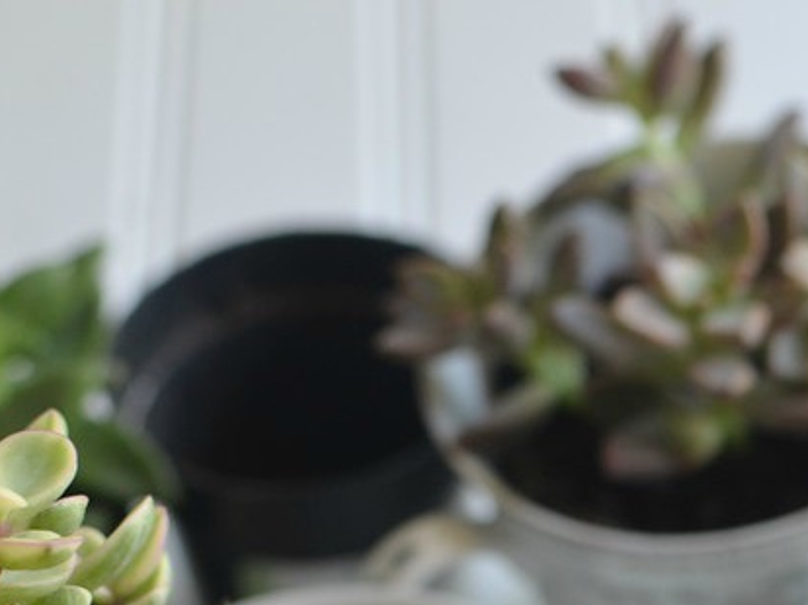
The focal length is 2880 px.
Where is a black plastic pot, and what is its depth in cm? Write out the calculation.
Position in the image: (280, 406)
Opposite edges: (256, 239), (307, 578)
Apparent size = √((307 - 256)² + (578 - 239)²) = 343 px
Physical size ≈ 5.9 cm
Distance = focal length × physical size / apparent size = 2880 × 5.9 / 343 = 49.5 cm
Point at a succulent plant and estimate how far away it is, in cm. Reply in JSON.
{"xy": [691, 285], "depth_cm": 42.0}
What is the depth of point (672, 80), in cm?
44.2
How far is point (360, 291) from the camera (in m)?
0.497
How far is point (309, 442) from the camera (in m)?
0.498
